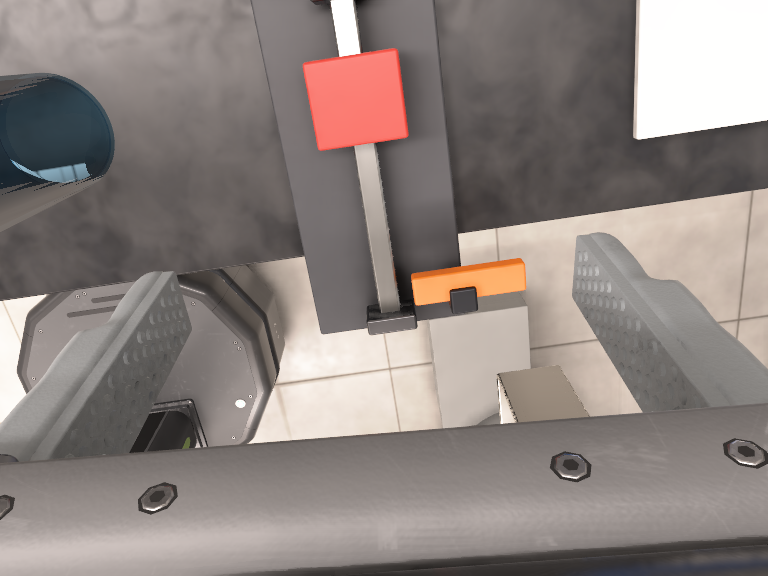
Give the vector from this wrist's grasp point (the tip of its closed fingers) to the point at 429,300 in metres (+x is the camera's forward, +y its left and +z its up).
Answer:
(0.219, -0.032, -0.010)

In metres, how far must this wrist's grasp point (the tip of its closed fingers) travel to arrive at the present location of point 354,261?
0.25

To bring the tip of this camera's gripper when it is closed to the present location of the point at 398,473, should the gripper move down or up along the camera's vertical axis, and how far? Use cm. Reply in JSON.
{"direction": "down", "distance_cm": 2.4}

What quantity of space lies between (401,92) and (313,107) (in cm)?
5.2

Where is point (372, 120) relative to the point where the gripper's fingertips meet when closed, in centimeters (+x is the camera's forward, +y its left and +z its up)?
(17.4, 0.5, 9.7)

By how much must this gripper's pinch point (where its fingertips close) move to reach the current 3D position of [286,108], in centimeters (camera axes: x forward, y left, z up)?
(20.4, 6.0, 11.4)

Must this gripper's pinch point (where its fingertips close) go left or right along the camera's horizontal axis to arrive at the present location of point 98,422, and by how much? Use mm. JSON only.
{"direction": "left", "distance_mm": 55}

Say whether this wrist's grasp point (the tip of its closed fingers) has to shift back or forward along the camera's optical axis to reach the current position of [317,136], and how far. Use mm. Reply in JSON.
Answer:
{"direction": "forward", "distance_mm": 177}

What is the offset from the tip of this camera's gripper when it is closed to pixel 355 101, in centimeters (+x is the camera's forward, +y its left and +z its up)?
(16.9, 1.5, 10.7)

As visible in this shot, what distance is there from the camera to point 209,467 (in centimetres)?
7.4

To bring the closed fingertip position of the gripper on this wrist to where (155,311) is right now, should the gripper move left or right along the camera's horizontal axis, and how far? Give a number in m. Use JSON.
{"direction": "left", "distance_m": 0.056}

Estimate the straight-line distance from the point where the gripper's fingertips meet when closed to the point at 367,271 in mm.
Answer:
249

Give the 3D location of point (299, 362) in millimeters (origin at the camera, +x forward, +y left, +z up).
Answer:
(1480, 218, -192)

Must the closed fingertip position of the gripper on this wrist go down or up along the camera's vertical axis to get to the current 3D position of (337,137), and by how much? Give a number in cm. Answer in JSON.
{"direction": "up", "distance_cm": 8.8}

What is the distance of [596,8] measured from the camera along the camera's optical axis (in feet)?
1.18

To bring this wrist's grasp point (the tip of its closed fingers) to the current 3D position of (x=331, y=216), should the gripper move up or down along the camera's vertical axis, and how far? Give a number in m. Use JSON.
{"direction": "up", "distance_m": 0.048}

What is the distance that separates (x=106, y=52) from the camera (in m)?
0.36

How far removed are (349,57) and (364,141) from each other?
0.05 meters

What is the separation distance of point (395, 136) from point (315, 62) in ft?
0.20

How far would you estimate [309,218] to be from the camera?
0.40 meters
